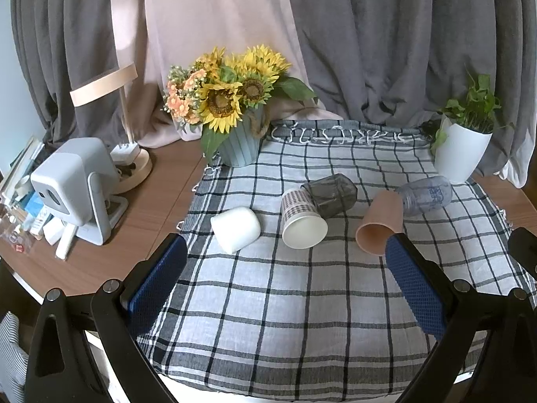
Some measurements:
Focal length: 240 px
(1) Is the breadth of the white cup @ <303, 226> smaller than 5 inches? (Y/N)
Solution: Y
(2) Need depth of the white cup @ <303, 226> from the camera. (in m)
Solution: Roughly 0.365 meters from the viewpoint.
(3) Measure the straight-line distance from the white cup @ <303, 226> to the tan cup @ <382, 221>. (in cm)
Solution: About 12.2 centimeters apart.
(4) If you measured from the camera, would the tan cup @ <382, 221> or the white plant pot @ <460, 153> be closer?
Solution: It's the tan cup.
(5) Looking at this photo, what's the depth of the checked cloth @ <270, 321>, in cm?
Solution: Its depth is about 28.6 centimeters.
